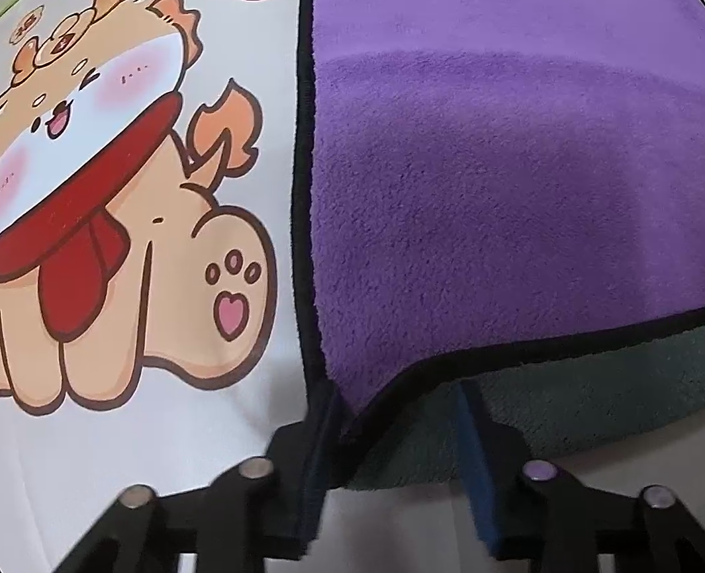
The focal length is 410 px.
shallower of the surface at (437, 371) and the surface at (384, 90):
the surface at (437, 371)
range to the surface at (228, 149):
152 mm
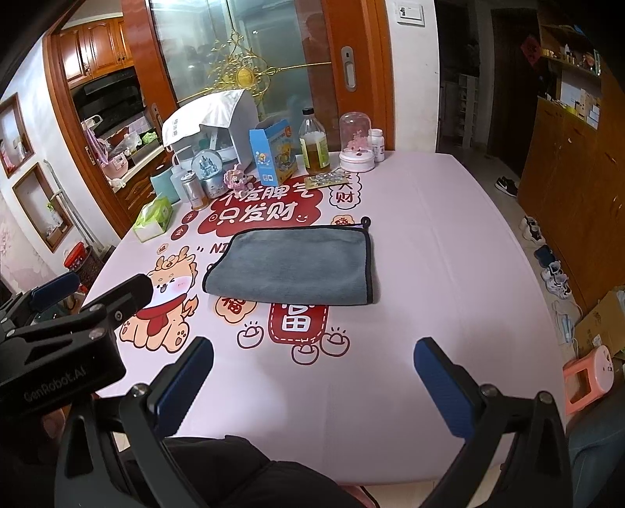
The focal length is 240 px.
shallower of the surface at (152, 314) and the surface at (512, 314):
the surface at (512, 314)
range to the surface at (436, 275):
379 mm
